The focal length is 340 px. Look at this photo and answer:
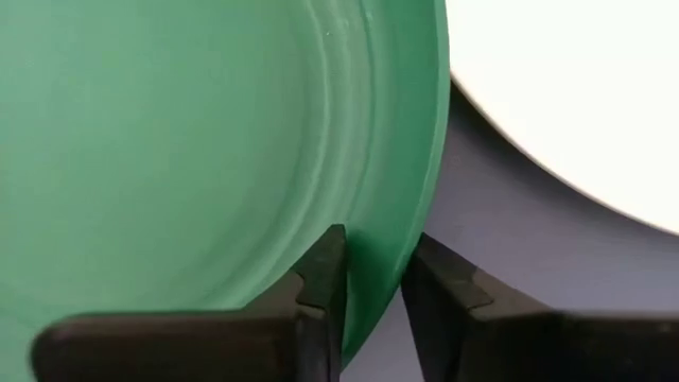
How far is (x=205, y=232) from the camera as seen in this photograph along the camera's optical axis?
12.8cm

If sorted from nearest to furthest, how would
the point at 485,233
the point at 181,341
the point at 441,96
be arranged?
the point at 181,341
the point at 441,96
the point at 485,233

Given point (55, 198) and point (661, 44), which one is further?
point (55, 198)

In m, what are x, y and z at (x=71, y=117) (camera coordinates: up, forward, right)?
(0.029, 0.134, -0.103)

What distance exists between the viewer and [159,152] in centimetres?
13.0

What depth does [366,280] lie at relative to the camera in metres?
0.096

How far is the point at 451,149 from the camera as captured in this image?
0.119 m

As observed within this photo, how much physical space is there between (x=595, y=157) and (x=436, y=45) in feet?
0.202

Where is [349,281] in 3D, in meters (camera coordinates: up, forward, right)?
(-0.026, 0.100, 0.004)

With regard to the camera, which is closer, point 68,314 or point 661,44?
point 661,44

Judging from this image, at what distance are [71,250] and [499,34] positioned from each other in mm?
174

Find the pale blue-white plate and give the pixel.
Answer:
(574, 96)

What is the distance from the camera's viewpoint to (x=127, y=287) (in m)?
0.131

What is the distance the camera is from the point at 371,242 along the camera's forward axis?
0.327 feet

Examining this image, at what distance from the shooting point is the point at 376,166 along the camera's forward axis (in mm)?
110

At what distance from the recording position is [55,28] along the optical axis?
0.133 meters

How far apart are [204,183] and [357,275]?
0.222ft

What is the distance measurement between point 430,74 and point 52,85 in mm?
143
